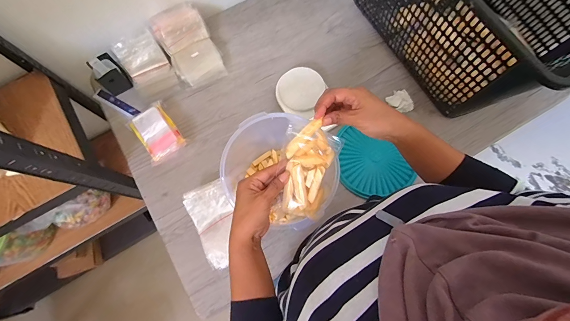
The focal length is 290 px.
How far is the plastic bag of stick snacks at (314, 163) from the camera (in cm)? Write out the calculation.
Endpoints: (313, 119), (310, 218)
Actual span ~ 15.7 cm
Apparent span = sqrt((313 - 310)**2 + (218 - 119)**2) = 99 px
Distance from the camera = focal length * actual span / apparent span = 290 * 15.7 / 99 = 46.0 cm
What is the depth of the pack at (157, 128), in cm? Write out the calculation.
Endpoints: (143, 112), (171, 153)
Actual span ~ 12.2 cm
Apparent span = sqrt((171 - 143)**2 + (153 - 112)**2) = 50 px
Distance from the camera = focal length * actual span / apparent span = 290 * 12.2 / 50 = 70.8 cm
